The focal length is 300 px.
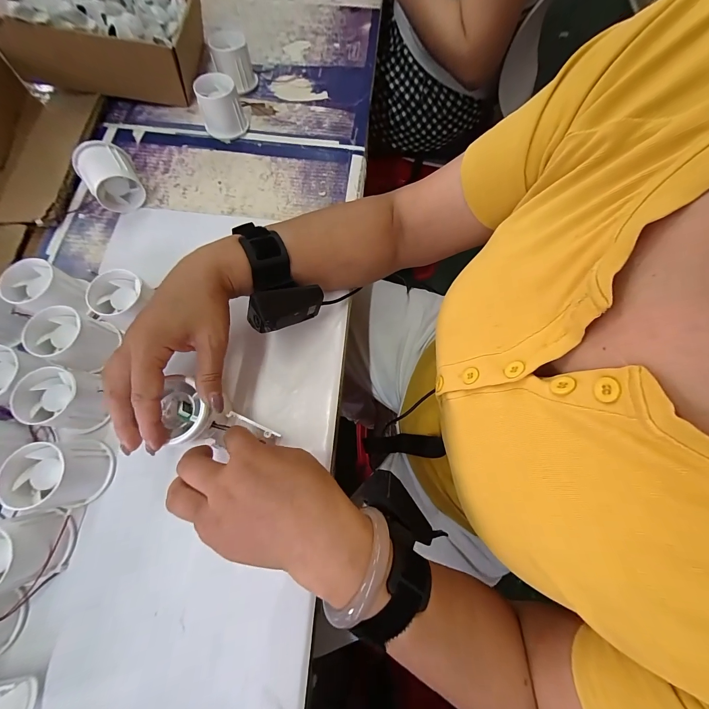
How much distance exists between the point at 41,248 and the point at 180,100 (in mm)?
275

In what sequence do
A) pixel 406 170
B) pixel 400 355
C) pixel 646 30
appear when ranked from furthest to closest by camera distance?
pixel 406 170, pixel 400 355, pixel 646 30

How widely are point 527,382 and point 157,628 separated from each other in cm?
35.0

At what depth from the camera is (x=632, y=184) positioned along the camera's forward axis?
6.15 inches

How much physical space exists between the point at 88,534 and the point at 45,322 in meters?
0.20

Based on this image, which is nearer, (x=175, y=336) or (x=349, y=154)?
(x=175, y=336)

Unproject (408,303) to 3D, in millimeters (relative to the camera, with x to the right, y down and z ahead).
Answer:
(86, -83, 487)

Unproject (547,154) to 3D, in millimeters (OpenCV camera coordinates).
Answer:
(128, -132, 200)

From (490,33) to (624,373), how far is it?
0.62 m

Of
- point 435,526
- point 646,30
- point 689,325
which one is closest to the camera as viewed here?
point 689,325

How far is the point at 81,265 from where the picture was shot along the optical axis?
353 millimetres

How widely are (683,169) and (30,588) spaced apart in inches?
20.25

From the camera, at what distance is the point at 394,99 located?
0.65 metres

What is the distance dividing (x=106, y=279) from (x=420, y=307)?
397mm

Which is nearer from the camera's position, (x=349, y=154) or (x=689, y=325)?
(x=689, y=325)

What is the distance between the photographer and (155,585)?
10.34 inches

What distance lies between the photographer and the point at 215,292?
24.5cm

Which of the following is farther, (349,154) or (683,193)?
(349,154)

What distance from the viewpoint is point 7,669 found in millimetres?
240

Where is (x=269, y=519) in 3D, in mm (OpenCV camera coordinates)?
(-53, 103, 190)

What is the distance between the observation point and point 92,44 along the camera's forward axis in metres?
0.36

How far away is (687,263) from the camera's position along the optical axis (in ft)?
0.45

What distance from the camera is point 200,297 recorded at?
23.8cm
